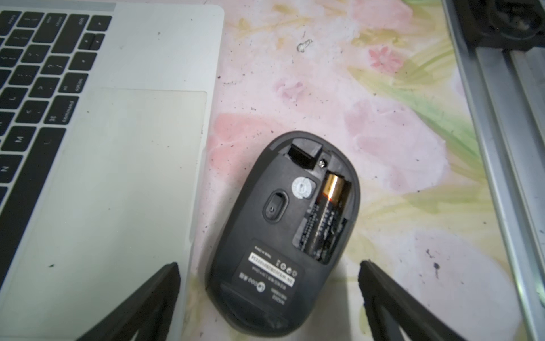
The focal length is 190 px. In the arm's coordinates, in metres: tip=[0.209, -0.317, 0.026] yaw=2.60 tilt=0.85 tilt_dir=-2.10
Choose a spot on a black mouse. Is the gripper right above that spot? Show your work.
Black mouse: at (280, 221)
Going straight down, the gripper lands at: (269, 274)
Gap right in the image ≈ 0.005 m
Gap up in the image ≈ 0.022 m
Image right, in the arm's axes = (cos(yaw), sin(yaw)) = (cos(2.60), sin(2.60)) = (-0.857, 0.516)
Image up, in the arm's axes = (-sin(yaw), cos(yaw)) = (-0.516, -0.857)
Move = gap right · image right + gap up · image up = 0.005 · (-0.857, 0.516) + 0.022 · (-0.516, -0.857) = (-0.016, -0.016) m
Target = tip + move = (0.209, -0.317) + (-0.016, -0.016) = (0.193, -0.333) m
Length of the move = √((-0.016)² + (-0.016)²) = 0.023 m
Lined up (within 0.02 m)? 0.023 ≥ 0.02, so no
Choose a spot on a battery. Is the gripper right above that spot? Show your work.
Battery: at (327, 212)
Going straight down, the gripper lands at: (269, 274)
Gap right in the image ≈ 0.028 m
Gap up in the image ≈ 0.026 m
Image right, in the arm's axes = (cos(yaw), sin(yaw)) = (cos(2.60), sin(2.60)) = (-0.857, 0.516)
Image up, in the arm's axes = (-sin(yaw), cos(yaw)) = (-0.516, -0.857)
Move = gap right · image right + gap up · image up = 0.028 · (-0.857, 0.516) + 0.026 · (-0.516, -0.857) = (-0.037, -0.008) m
Target = tip + move = (0.209, -0.317) + (-0.037, -0.008) = (0.172, -0.325) m
Length of the move = √((-0.037)² + (-0.008)²) = 0.038 m
Lined up (within 0.02 m)? 0.038 ≥ 0.02, so no
